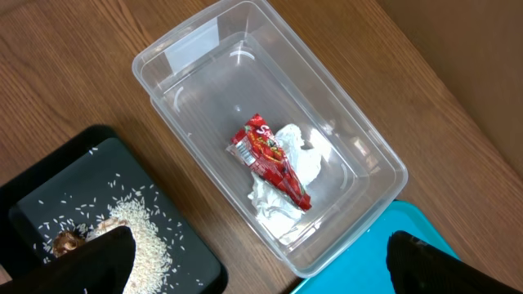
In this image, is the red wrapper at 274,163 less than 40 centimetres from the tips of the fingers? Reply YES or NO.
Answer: YES
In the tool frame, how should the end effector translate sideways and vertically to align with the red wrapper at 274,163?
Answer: right: 1.4 centimetres, down: 9.3 centimetres
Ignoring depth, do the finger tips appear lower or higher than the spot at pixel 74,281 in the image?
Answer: higher
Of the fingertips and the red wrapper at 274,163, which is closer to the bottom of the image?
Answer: the fingertips
